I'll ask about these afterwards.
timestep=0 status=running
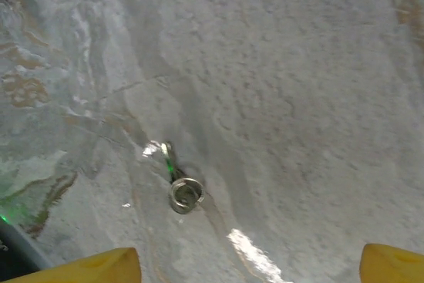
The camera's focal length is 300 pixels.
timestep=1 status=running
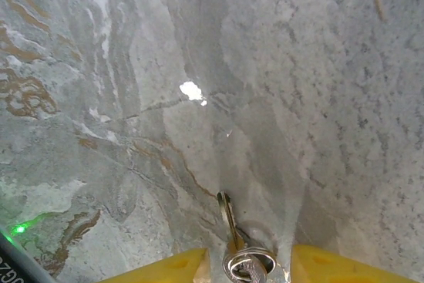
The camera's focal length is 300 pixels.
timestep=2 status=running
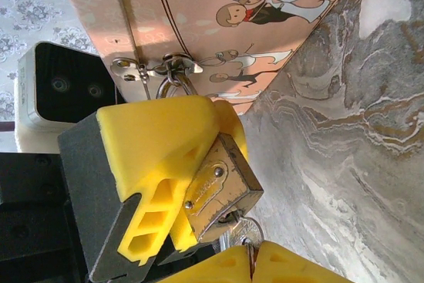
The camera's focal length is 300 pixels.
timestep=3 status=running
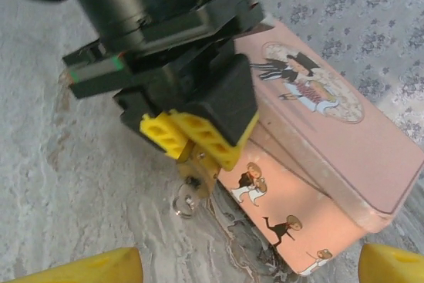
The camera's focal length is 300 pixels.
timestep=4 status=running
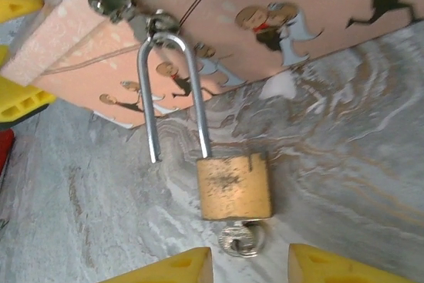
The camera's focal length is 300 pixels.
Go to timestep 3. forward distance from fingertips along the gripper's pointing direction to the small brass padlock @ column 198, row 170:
0.074 m.
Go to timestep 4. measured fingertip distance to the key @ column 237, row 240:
0.034 m.
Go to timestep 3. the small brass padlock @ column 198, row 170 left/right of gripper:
Left.
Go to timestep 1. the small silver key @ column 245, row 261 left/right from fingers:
0.002 m left.
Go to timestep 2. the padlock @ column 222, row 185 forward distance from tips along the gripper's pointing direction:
0.013 m.
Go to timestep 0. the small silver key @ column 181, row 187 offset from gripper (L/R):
0.031 m left.
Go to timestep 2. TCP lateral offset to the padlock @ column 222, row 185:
0.009 m left.
